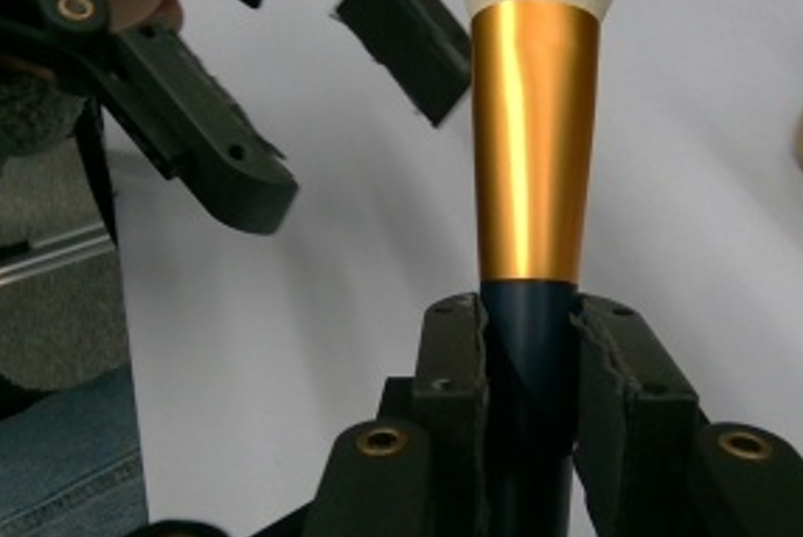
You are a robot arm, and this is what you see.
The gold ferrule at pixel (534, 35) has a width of 1.7 cm.
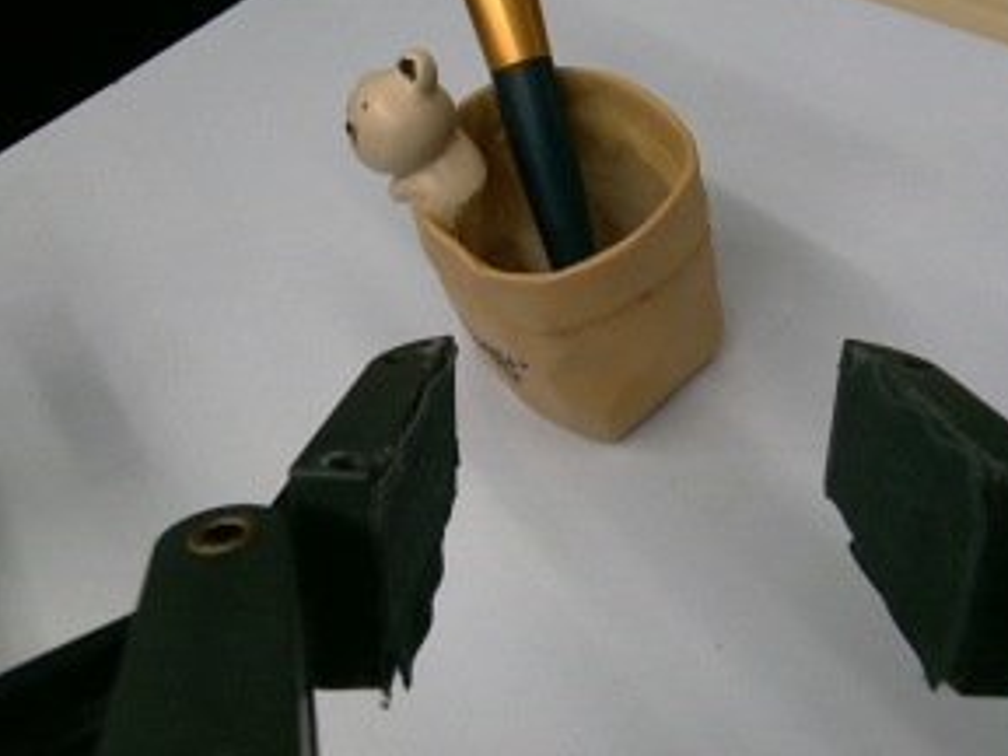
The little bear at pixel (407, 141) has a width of 2.2 cm.
